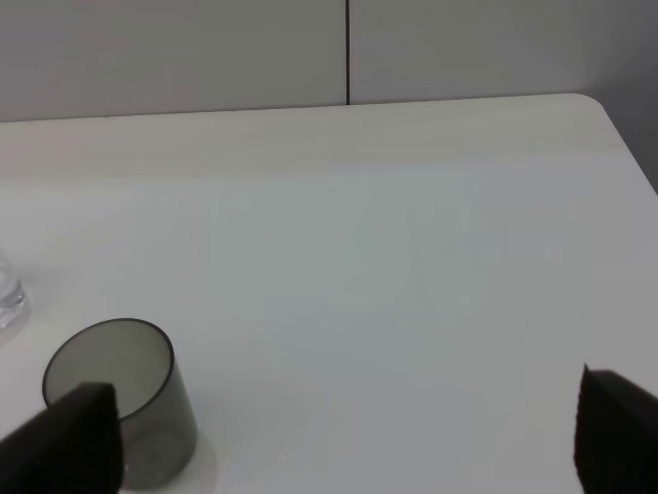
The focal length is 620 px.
Query: Relative to the gripper, how far over to the left or right is the smoky grey cup at 128,401 (cm)? Count right as positive.
Result: -13.0
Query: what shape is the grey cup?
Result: it's a cylinder with a round open top.
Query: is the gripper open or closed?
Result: it's open
Query: Quick one: depth of the smoky grey cup at 128,401 (cm)?
Result: 39.5
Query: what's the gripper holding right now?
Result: nothing
